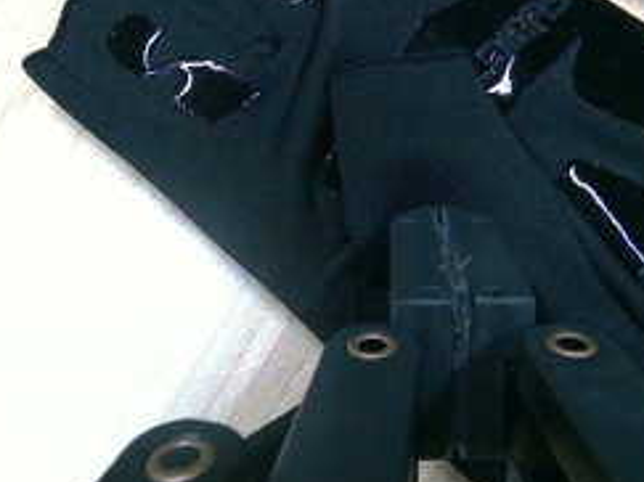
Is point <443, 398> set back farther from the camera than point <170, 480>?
yes
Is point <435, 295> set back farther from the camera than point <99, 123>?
no
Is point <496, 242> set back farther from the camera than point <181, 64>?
no
